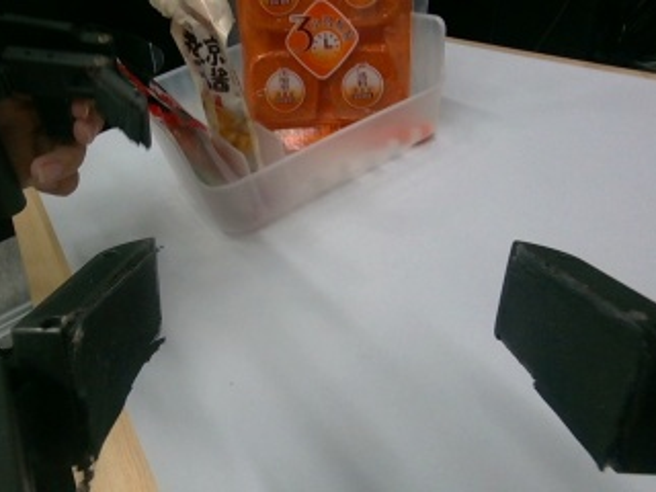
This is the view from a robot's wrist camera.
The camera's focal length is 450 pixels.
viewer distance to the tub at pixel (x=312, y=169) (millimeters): 333
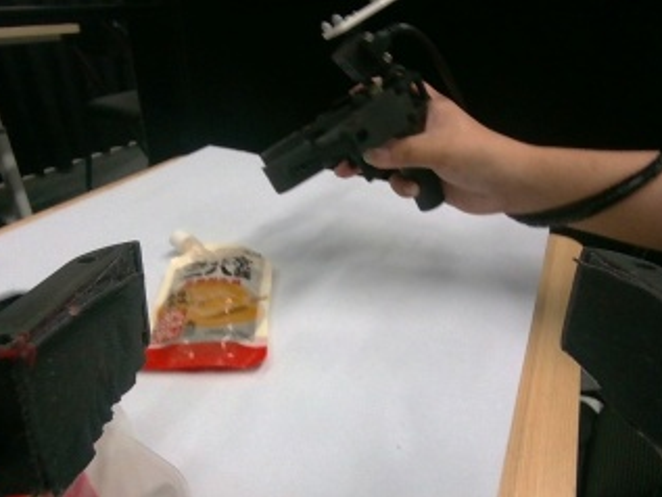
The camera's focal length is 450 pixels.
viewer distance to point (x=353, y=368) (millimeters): 311
